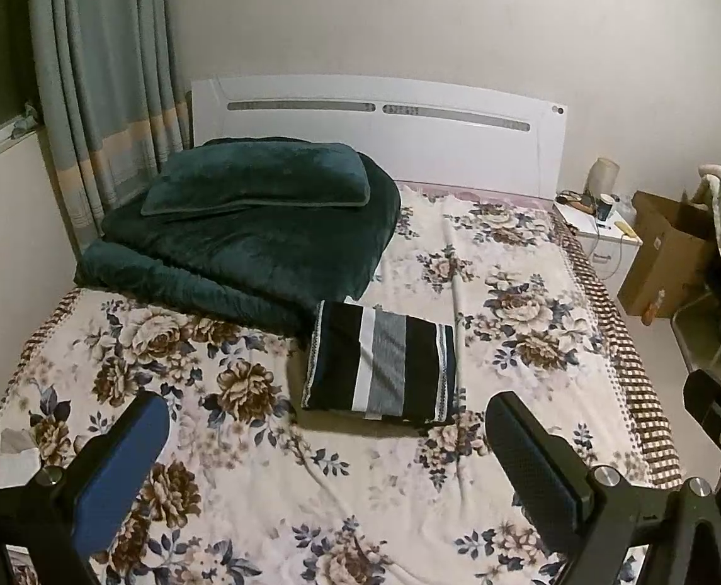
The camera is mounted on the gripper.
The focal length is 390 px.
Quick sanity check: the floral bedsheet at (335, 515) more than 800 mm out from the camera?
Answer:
Nope
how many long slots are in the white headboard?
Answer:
There are two long slots in the headboard.
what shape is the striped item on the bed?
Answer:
roughly rectangular
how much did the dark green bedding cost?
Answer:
can't tell from a photo
